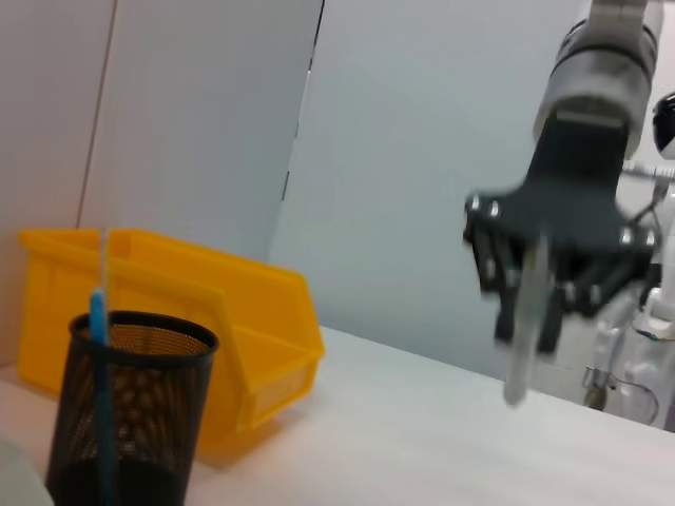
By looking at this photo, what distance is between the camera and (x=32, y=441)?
428mm

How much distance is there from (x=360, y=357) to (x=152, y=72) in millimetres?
402

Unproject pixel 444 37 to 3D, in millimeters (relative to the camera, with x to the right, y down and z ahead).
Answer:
(157, -300, 890)

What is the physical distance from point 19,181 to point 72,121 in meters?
0.069

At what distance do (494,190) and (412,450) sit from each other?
0.459 meters

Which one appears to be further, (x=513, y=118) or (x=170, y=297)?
(x=513, y=118)

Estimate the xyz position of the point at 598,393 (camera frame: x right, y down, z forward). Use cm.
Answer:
(94.7, 49.1, 229.0)

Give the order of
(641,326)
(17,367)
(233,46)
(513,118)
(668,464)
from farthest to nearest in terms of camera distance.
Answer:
(641,326) → (513,118) → (233,46) → (668,464) → (17,367)

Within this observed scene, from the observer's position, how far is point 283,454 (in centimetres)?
48.4

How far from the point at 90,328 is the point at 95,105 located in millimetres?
257

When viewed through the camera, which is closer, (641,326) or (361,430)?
(361,430)

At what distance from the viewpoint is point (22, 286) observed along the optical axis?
0.533m

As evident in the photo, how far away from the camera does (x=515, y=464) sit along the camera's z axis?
56.2cm

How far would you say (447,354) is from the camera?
0.923m

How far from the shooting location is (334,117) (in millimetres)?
927

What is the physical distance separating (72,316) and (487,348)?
1.976 feet

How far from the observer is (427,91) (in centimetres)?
89.9

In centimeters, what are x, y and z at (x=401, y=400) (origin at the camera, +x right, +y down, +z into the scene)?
(7.3, 15.0, 66.3)

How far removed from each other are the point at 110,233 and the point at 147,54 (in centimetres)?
17.0

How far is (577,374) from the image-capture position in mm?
2492

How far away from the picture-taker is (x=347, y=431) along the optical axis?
21.78 inches

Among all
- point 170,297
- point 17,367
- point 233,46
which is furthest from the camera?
point 233,46

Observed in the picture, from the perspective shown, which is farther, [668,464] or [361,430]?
[668,464]
